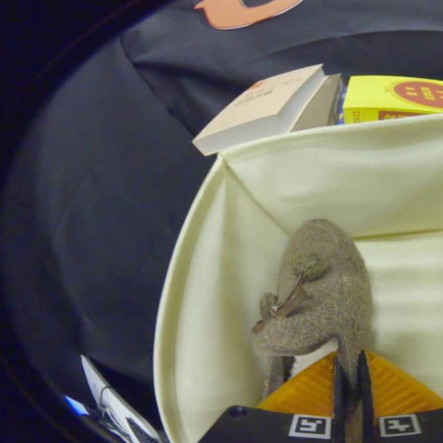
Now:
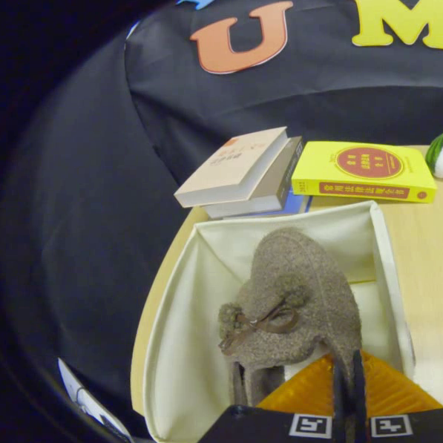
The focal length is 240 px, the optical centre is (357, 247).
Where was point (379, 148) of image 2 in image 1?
[438, 84]
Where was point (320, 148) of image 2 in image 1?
[369, 80]
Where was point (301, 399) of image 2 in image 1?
on the gripper
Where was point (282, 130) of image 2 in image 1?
[318, 67]
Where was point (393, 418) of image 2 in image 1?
on the gripper
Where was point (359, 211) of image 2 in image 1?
out of view
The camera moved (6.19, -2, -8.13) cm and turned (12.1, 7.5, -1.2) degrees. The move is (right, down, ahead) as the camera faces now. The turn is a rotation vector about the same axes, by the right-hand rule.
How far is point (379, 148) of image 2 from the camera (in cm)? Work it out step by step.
In image 1: (438, 84)
Lens distortion: too large to triangulate
Depth by eye ~ 49.2 cm
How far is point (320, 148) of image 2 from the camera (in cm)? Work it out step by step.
In image 1: (369, 80)
Lens distortion: too large to triangulate
Depth by eye ~ 47.2 cm
